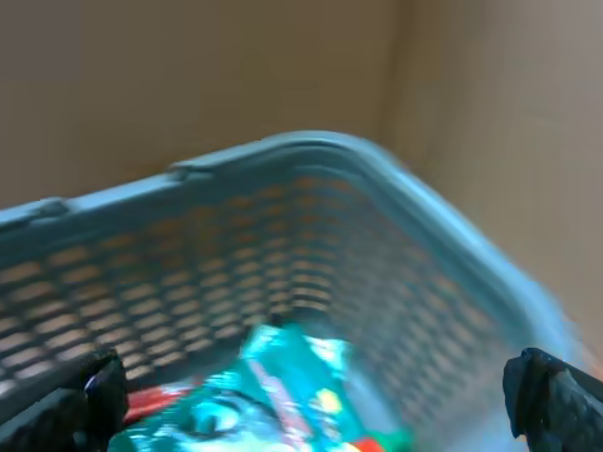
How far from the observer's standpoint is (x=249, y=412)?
0.429m

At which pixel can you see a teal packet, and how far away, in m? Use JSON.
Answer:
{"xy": [284, 377], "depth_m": 0.449}

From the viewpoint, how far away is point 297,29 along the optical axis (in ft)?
1.597

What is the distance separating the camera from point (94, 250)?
33.9 centimetres

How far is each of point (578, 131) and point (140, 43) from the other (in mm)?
504

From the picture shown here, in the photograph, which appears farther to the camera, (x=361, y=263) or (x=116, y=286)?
(x=361, y=263)

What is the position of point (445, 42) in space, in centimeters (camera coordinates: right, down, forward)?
(21.3, -27.2, 59.0)

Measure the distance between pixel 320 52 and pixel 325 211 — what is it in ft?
0.756

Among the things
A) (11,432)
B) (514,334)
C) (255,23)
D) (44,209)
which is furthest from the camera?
(255,23)

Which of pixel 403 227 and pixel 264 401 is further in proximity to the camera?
pixel 264 401

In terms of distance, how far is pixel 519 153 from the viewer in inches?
21.94

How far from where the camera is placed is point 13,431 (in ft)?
0.214

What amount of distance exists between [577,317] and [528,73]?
339mm

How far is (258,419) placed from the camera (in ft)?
1.398

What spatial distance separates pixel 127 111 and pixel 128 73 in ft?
0.135

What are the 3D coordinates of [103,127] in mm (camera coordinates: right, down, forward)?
(-216, -108, 456)

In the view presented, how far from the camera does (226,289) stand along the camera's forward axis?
0.448m

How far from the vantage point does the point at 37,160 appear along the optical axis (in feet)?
1.474
